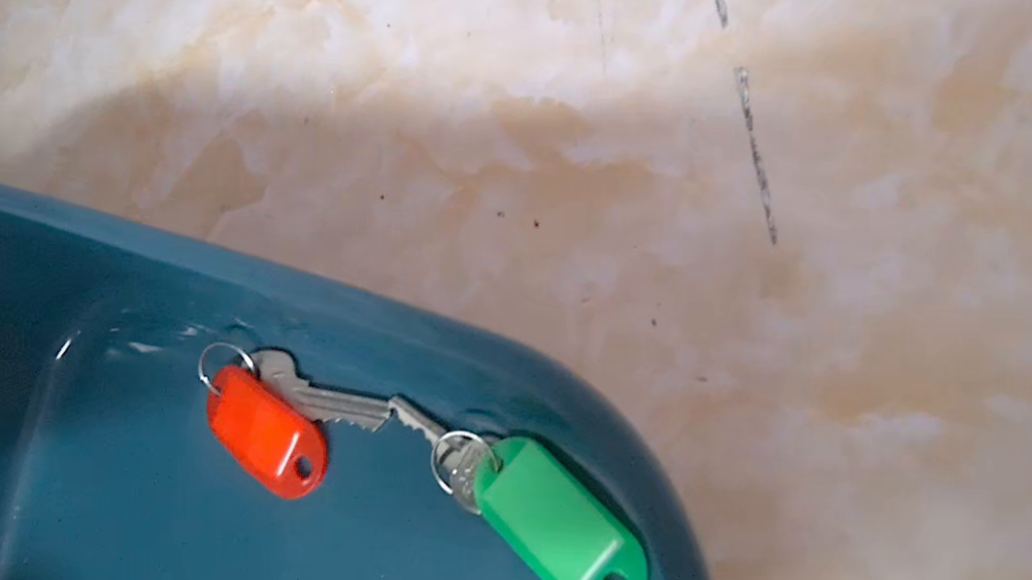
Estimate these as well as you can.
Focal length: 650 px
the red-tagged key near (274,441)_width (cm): 2.3
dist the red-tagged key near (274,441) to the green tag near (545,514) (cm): 8.2
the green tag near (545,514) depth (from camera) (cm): 15.6
